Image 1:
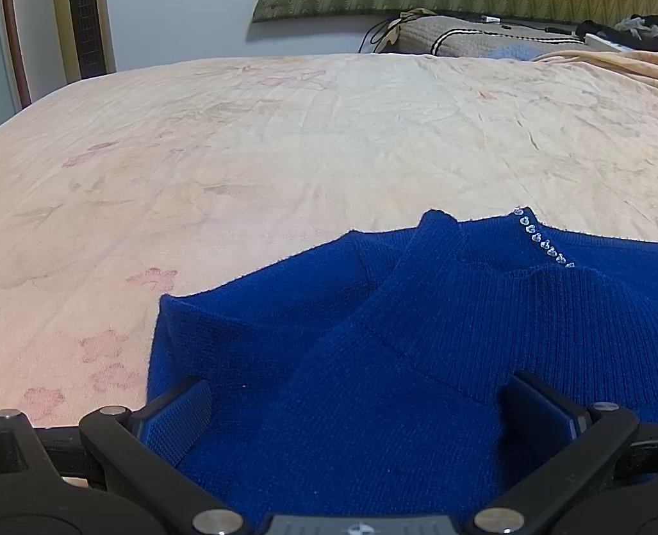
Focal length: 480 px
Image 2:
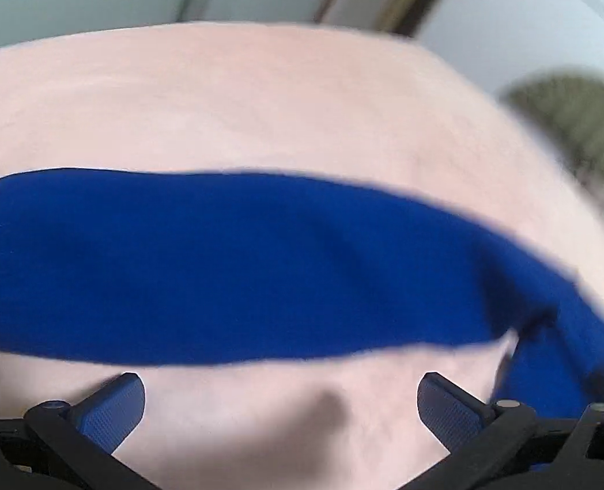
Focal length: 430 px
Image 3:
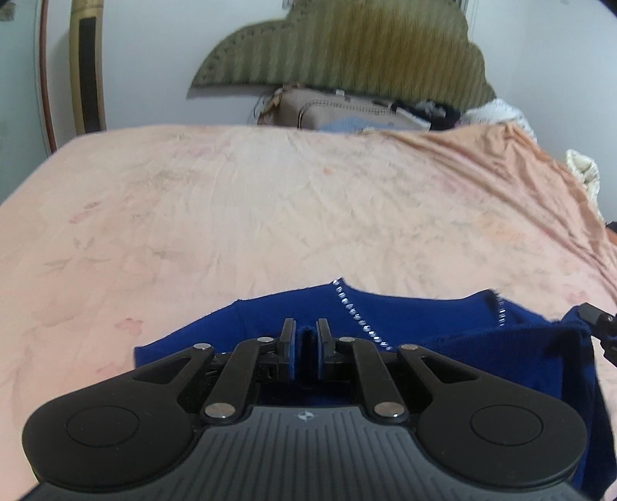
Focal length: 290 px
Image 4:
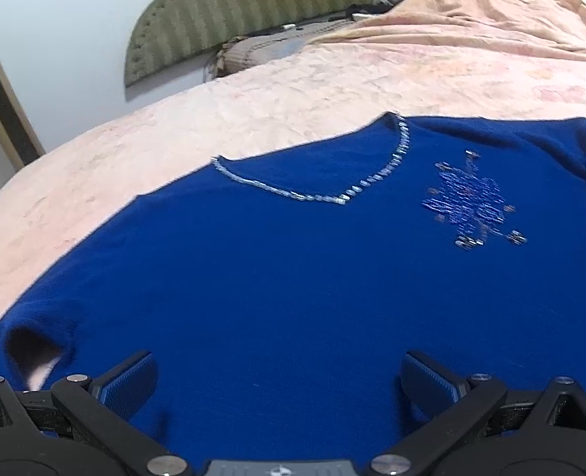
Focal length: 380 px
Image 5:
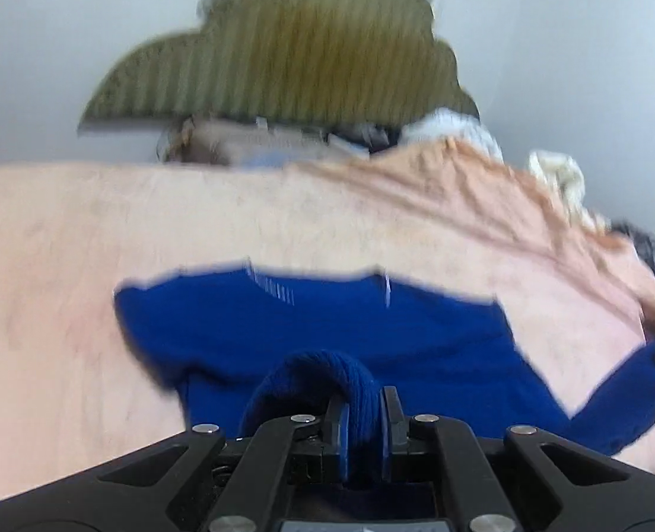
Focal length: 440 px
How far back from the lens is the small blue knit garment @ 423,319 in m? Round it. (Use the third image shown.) 0.25 m.
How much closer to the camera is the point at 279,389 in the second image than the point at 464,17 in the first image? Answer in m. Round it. 1.08 m.
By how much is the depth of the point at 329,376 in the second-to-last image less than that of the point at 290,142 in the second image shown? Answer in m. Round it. 0.10 m.
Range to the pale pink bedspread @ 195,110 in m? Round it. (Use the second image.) 0.25 m.
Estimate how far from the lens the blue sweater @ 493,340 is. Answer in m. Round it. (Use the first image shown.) 0.15 m.
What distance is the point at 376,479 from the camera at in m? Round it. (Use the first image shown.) 0.12 m.
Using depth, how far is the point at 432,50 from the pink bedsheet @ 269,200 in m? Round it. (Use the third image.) 1.64 m.
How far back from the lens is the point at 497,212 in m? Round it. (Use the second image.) 0.38 m.
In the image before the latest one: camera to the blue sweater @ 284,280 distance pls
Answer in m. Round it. 0.23 m.
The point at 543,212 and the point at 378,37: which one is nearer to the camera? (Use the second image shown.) The point at 543,212.
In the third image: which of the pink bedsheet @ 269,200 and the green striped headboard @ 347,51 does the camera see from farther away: The green striped headboard.
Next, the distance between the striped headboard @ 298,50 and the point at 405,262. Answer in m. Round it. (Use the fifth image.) 1.37 m.
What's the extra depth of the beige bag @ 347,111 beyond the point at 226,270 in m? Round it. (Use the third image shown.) 0.70 m.
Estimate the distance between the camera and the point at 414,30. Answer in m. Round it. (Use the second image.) 1.23 m.
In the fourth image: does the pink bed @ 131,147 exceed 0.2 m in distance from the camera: Yes.
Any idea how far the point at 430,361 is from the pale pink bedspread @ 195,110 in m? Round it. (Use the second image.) 0.20 m.
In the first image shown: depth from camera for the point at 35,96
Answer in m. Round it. 1.21 m.
